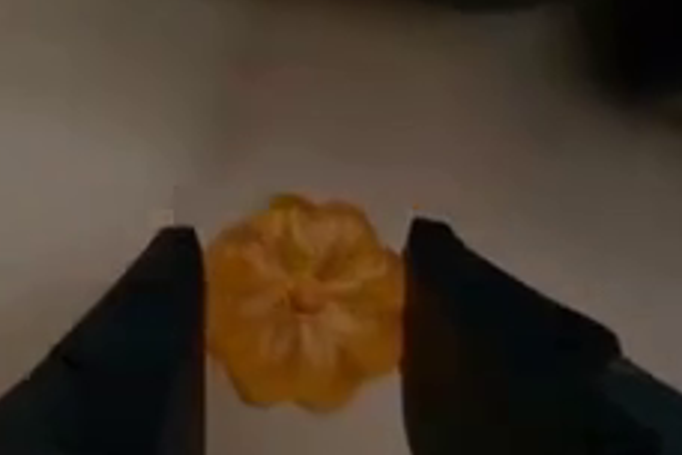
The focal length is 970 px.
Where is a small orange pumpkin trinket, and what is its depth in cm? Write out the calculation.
Pixel: (306, 306)
Edge pixels: (305, 199), (305, 408)
Size in the image = 408 − 199 = 209 px
True size ≈ 2.3 cm
Distance from the camera = focal length × true size ÷ size in the image = 970 × 2.3 ÷ 209 = 10.7 cm
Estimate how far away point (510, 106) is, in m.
0.168
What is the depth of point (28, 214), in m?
0.133
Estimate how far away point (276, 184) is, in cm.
14.8
